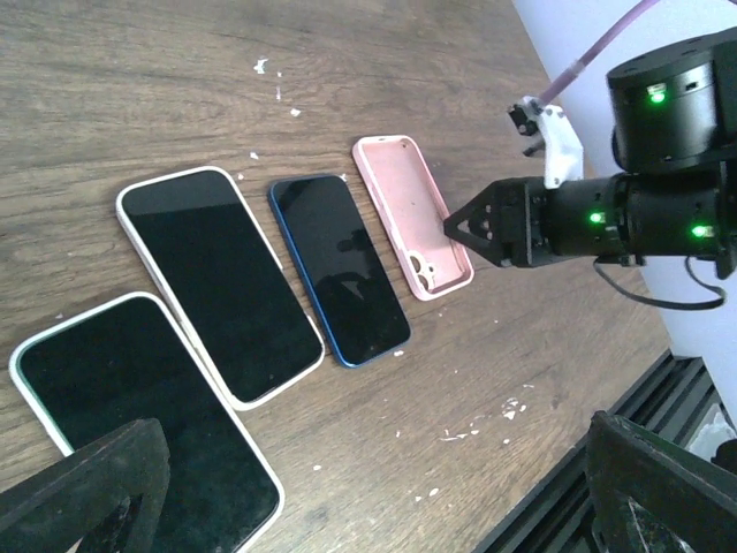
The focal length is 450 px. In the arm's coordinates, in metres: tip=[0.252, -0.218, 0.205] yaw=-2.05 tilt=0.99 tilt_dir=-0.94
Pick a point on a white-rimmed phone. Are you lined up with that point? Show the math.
White-rimmed phone: at (192, 229)
Going straight down, the gripper lands at: (179, 464)
Gap right in the image ≈ -0.014 m, ignoring height (the point only appears right of the landing spot because of the viewpoint)
Gap up in the image ≈ 0.135 m
Image right, in the arm's axes = (cos(yaw), sin(yaw)) = (cos(-2.05), sin(-2.05)) = (-0.461, -0.887)
Image up, in the arm's axes = (-sin(yaw), cos(yaw)) = (0.887, -0.461)
Move = gap right × image right + gap up × image up = -0.014 × (-0.461, -0.887) + 0.135 × (0.887, -0.461) = (0.126, -0.050) m
New position = tip + move = (0.252, -0.218) + (0.126, -0.050) = (0.378, -0.268) m
Distance to move = √(0.126² + (-0.050)²) = 0.136 m
Lined up (within 0.02 m)? 0.136 ≥ 0.02, so no
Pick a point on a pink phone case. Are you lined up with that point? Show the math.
Pink phone case: at (403, 189)
Going straight down, the gripper lands at: (179, 464)
Gap right in the image ≈ 0.160 m
Gap up in the image ≈ 0.236 m
Image right, in the arm's axes = (cos(yaw), sin(yaw)) = (cos(-2.05), sin(-2.05)) = (-0.461, -0.887)
Image up, in the arm's axes = (-sin(yaw), cos(yaw)) = (0.887, -0.461)
Move = gap right × image right + gap up × image up = 0.160 × (-0.461, -0.887) + 0.236 × (0.887, -0.461) = (0.136, -0.251) m
New position = tip + move = (0.252, -0.218) + (0.136, -0.251) = (0.388, -0.469) m
Distance to move = √(0.136² + (-0.251)²) = 0.285 m
Lined up (within 0.02 m)? 0.285 ≥ 0.02, so no
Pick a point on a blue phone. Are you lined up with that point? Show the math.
Blue phone: at (354, 298)
Going straight down, the gripper lands at: (179, 464)
Gap right in the image ≈ 0.106 m
Gap up in the image ≈ 0.116 m
Image right, in the arm's axes = (cos(yaw), sin(yaw)) = (cos(-2.05), sin(-2.05)) = (-0.461, -0.887)
Image up, in the arm's axes = (-sin(yaw), cos(yaw)) = (0.887, -0.461)
Move = gap right × image right + gap up × image up = 0.106 × (-0.461, -0.887) + 0.116 × (0.887, -0.461) = (0.054, -0.147) m
New position = tip + move = (0.252, -0.218) + (0.054, -0.147) = (0.306, -0.365) m
Distance to move = √(0.054² + (-0.147)²) = 0.157 m
Lined up (within 0.02 m)? 0.157 ≥ 0.02, so no
